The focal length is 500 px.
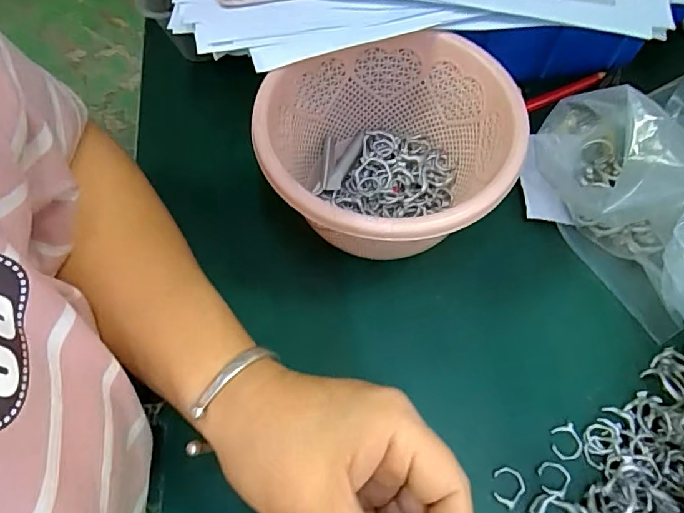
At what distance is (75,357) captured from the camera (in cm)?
19.0

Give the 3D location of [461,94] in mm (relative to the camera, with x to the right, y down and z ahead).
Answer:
(77, -104, 319)

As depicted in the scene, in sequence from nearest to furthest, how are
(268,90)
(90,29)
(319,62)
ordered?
(268,90)
(319,62)
(90,29)

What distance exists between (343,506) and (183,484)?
0.127 meters

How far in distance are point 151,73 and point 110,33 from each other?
1444 mm

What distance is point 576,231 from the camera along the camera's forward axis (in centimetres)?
34.2

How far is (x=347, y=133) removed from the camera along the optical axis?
1.189 feet

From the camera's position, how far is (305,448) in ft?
0.607

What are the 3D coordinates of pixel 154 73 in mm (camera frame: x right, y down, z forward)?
(-157, -153, 417)

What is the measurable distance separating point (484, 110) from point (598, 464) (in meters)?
0.213

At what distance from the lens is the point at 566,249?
336mm

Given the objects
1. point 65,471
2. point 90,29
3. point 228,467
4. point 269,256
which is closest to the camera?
point 65,471

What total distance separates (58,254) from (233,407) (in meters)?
0.109

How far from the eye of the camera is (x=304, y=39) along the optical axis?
29.1cm

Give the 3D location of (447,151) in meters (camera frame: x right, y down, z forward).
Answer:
(0.074, -0.073, 0.348)

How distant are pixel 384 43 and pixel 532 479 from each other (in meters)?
0.270

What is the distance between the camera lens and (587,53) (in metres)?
0.375

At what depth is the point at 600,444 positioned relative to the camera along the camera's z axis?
0.911ft

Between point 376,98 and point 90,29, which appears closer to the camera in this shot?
point 376,98

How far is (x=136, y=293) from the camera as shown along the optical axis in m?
0.233

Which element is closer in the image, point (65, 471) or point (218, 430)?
point (65, 471)

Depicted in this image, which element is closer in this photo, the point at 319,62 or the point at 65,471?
the point at 65,471

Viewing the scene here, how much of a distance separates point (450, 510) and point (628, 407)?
0.524 ft
